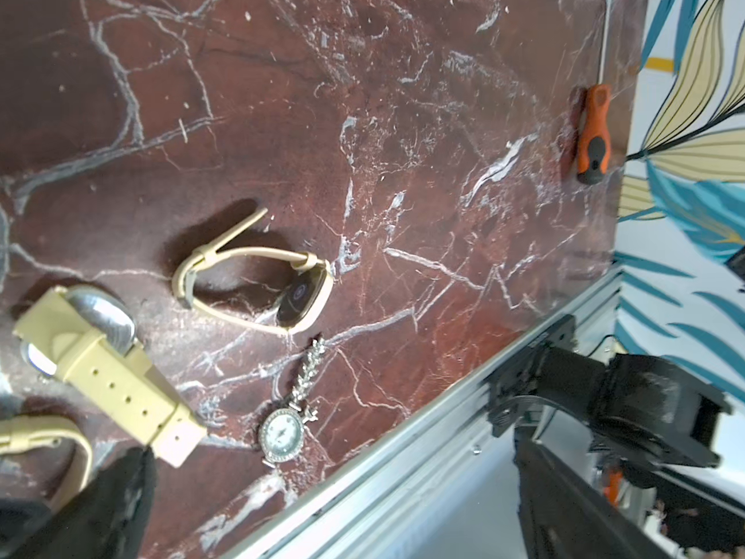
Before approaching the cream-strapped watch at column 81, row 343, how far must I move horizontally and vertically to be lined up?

Just 3.4 inches to the left and 0.0 inches up.

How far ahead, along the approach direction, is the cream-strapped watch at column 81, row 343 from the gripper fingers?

1.6 inches.

